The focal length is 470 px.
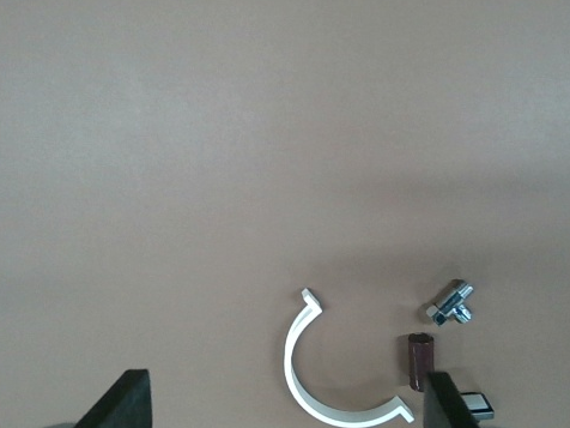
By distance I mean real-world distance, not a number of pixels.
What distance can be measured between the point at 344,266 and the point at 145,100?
0.28m

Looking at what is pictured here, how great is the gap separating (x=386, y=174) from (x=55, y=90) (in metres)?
0.37

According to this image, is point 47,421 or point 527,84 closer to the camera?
point 527,84

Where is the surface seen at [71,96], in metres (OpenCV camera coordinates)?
(-0.228, -0.125, 0.512)

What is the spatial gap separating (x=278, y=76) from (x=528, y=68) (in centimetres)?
27.5

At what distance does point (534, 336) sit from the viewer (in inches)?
20.99

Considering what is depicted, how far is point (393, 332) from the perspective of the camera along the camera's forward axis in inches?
21.15

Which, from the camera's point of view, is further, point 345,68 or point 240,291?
point 240,291

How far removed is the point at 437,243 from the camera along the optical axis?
0.52 meters

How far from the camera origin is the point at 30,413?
563 millimetres

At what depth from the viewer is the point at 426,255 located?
524 mm

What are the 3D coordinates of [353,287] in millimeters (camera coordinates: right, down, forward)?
(80, 84, 531)

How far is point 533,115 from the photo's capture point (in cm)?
50.0

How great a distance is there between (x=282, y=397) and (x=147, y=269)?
218 mm

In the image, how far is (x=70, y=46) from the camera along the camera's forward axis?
505 mm

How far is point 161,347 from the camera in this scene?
0.55 metres

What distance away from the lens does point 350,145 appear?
1.674ft

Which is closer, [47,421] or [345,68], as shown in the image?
[345,68]

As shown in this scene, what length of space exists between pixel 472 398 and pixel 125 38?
56.2cm

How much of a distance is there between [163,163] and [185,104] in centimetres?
6.8

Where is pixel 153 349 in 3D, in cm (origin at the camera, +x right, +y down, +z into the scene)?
(-15.2, 15.8, 54.8)
